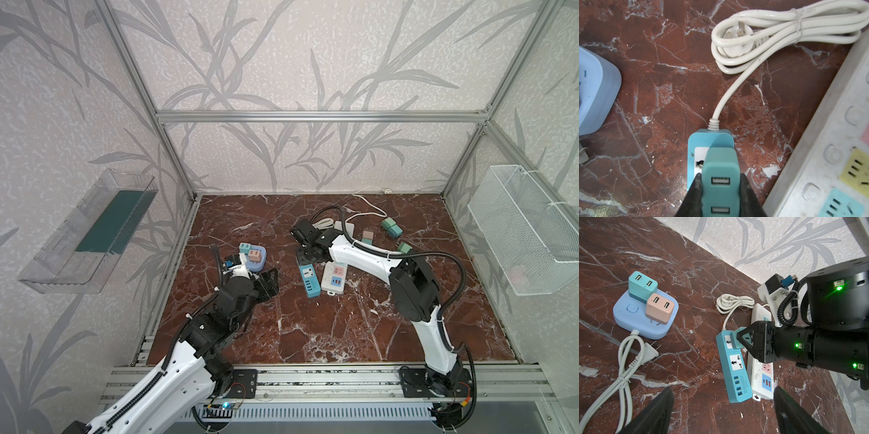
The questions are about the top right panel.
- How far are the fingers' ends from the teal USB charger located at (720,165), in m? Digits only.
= 0.021
